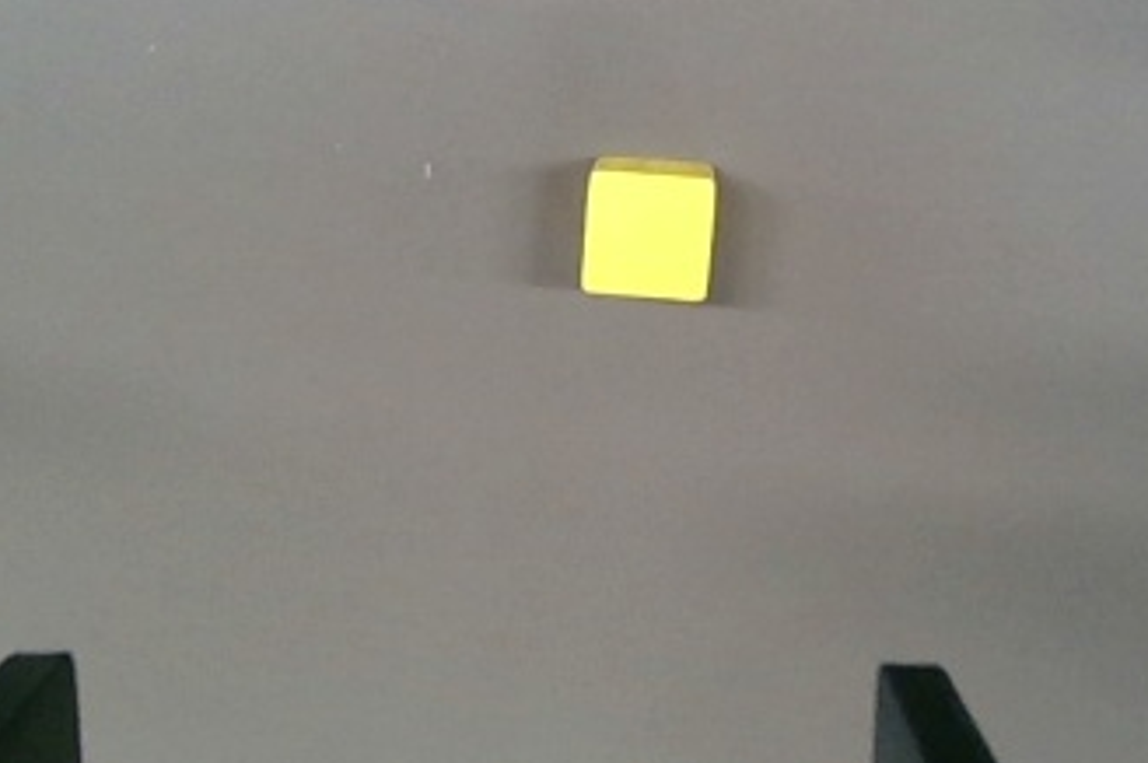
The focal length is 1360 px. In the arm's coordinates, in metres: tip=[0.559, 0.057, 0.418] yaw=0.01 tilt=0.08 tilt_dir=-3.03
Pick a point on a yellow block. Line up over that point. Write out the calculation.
Yellow block: at (652, 208)
Spot straight below the gripper: (622, 237)
Error right in the image ≈ 0.012 m
Error up in the image ≈ 0.011 m
Image right, in the arm's axes = (cos(yaw), sin(yaw)) = (cos(0.01), sin(0.01)) = (1.000, 0.010)
Image up, in the arm's axes = (-sin(yaw), cos(yaw)) = (-0.010, 1.000)
Move = error right × image right + error up × image up = 0.012 × (1.000, 0.010) + 0.011 × (-0.010, 1.000) = (0.012, 0.011) m
Goal = tip + move = (0.559, 0.057) + (0.012, 0.011) = (0.571, 0.068) m
Distance to move = √(0.012² + 0.011²) = 0.016 m
Already lined up (within 0.02 m)? 0.016 < 0.02, so yes
